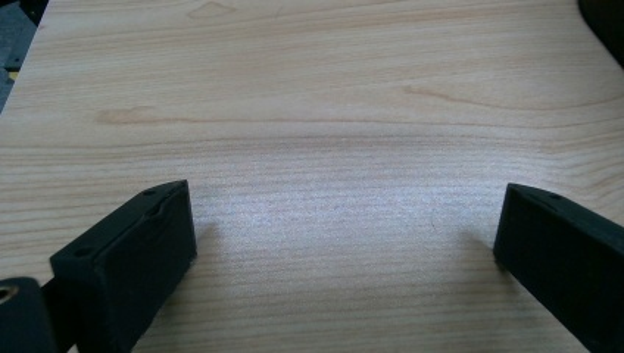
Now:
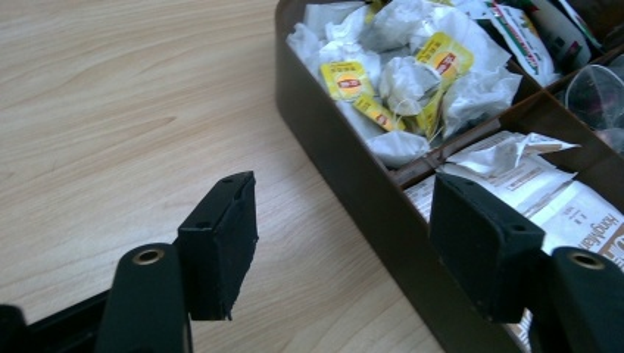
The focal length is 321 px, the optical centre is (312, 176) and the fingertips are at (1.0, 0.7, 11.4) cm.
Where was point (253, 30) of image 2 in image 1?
out of view
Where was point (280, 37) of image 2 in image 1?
out of view
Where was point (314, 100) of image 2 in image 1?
out of view
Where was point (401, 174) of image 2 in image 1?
out of view
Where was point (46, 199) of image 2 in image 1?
[264, 43]
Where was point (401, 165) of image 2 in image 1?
out of view
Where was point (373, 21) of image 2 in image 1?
out of view
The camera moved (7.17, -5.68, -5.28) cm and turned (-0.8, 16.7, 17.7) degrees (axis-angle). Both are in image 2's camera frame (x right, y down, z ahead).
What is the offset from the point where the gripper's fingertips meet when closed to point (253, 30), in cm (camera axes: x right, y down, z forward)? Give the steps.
Match in image 1: out of view, so can't triangulate
Depth by eye ≈ 25.5 cm
Right of the camera ≈ -4.7 cm
Down from the camera ≈ -11.8 cm
From the fingertips = (right, down, depth) - fingertips = (-4.7, -11.8, 25.5) - (1.0, 0.7, 11.4) = (-5.7, -12.5, 14.1) cm
Would the fingertips close on that exact spot? no
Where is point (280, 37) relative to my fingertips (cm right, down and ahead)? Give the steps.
Match in image 1: out of view, so can't triangulate
Depth by eye ≈ 16.9 cm
Right of the camera = (x - centre x) × depth / focal length = (280 - 312) × 16.9 / 321 = -1.7 cm
Down from the camera = (y - centre y) × depth / focal length = (37 - 176) × 16.9 / 321 = -7.3 cm
From the fingertips = (right, down, depth) - fingertips = (-1.7, -7.3, 16.9) - (1.0, 0.7, 11.4) = (-2.7, -8.0, 5.5) cm
Would the fingertips close on that exact spot? no
